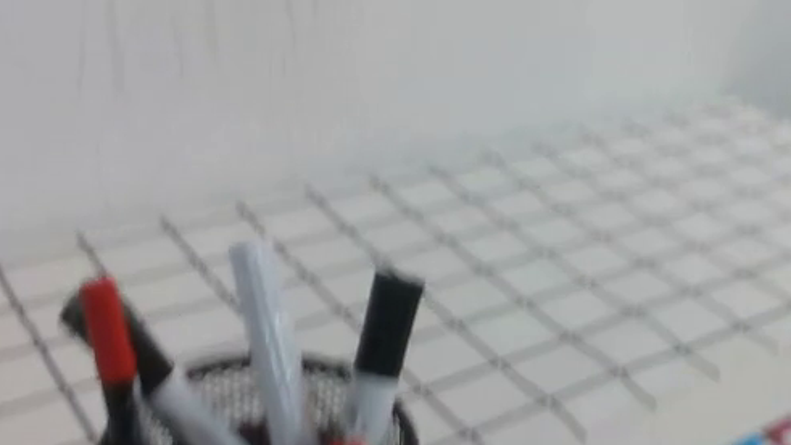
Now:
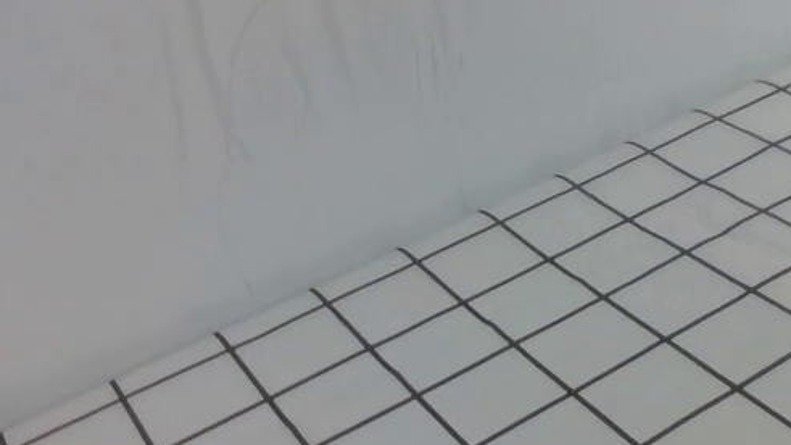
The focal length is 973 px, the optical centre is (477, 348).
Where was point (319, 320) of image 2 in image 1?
[163, 239]
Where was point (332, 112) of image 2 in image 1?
[200, 86]
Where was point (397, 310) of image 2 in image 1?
[225, 242]
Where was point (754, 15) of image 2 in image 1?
[532, 92]
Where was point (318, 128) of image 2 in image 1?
[187, 95]
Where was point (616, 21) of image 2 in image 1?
[426, 71]
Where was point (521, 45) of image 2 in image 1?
[352, 71]
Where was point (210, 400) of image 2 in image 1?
[66, 277]
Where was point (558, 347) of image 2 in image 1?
[341, 281]
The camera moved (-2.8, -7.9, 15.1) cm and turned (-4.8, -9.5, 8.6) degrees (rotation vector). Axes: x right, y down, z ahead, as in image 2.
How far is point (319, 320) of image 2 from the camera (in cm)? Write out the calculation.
Match in image 1: (163, 239)
Lens distortion: small
Corrected for the turn = (163, 239) rotated by (4.8, 9.5, -8.6) degrees = (312, 197)
Disparity in y = 197 - 320 = -123 px
Pixels from centre = 197 - 348 = -151 px
Depth = (focal length * move down - pixels from centre * move ahead) / disparity = (973 * (-7.9) - (-151) * 15.1) / (-123) = (-7686.7 - (-2280.1)) / (-123) = -5406.6 / (-123) = 44.0 cm
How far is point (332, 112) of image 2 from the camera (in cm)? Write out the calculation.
Match in image 1: (200, 86)
Lens distortion: small
Corrected for the turn = (200, 86) rotated by (4.8, 9.5, -8.6) degrees = (322, 40)
Disparity in y = 40 - 112 = -72 px
Pixels from centre = 40 - 348 = -308 px
Depth = (focal length * move down - pixels from centre * move ahead) / disparity = (973 * (-7.9) - (-308) * 15.1) / (-72) = (-7686.7 - (-4650.8)) / (-72) = -3035.9 / (-72) = 42.2 cm
